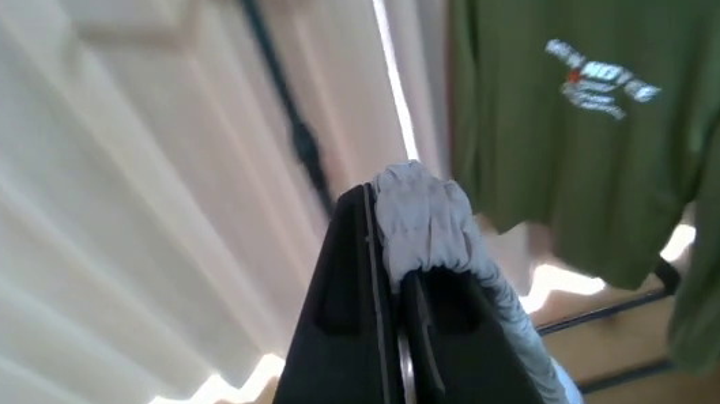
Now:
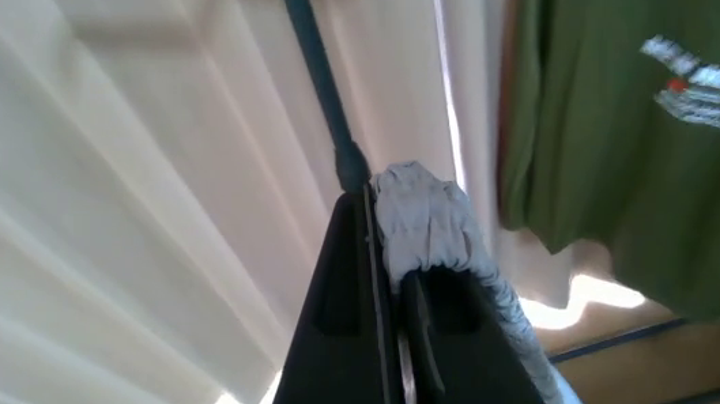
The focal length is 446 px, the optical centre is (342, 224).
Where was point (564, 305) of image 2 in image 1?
[526, 291]
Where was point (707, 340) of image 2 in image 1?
[657, 323]
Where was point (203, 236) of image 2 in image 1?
[189, 215]
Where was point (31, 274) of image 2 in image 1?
[38, 248]
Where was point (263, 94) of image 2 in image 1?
[238, 88]
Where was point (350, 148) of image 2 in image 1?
[300, 127]
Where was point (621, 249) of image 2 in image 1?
[557, 229]
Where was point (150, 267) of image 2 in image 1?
[143, 245]
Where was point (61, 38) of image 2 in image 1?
[69, 39]
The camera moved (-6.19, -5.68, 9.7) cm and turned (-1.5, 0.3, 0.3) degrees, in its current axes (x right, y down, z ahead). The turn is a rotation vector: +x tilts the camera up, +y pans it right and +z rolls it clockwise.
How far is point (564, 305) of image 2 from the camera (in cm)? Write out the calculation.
Match in image 1: (526, 291)
Lens distortion: small
Without the rotation = (526, 291) rotated by (1.5, -0.3, -0.3) degrees = (523, 278)
Disparity in x = 523 - 564 = -41 px
Pixels from centre = 523 - 342 = 181 px
Depth = (focal length * move right - pixels from centre * move ahead) / disparity = (446 * (-6.19) - 181 * 9.7) / (-41) = (-2760.74 - 1755.7) / (-41) = -4516.44 / (-41) = 110.2 cm
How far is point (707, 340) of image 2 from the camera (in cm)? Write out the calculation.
Match in image 1: (657, 323)
Lens distortion: too large to triangulate
Depth by eye: about 101.8 cm
